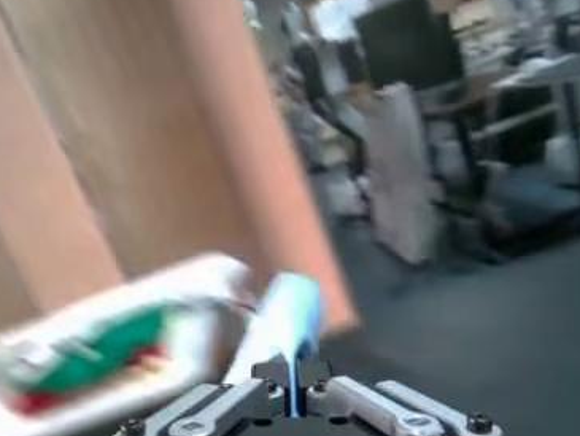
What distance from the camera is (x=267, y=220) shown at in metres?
1.881

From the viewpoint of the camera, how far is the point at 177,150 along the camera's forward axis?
72.91 inches

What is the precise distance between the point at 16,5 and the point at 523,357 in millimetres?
1701

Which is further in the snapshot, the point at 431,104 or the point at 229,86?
the point at 431,104

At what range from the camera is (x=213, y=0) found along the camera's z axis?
149.3cm

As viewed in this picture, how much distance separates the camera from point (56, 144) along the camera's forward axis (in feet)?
5.452

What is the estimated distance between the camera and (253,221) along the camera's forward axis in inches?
79.37

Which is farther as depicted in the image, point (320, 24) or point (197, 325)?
point (320, 24)

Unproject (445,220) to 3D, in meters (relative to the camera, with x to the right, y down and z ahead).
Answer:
(0.724, 0.014, 2.468)

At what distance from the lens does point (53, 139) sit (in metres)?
1.662

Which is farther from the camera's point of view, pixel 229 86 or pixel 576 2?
pixel 576 2

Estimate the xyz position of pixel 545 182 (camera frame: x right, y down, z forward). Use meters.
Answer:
(1.585, -0.218, 3.304)

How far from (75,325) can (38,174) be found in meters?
1.063

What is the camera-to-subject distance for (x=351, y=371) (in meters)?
0.541

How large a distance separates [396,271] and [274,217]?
1260 mm

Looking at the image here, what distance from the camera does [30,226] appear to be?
187.1cm

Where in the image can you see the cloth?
(285, 317)

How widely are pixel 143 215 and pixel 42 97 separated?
1.614 ft
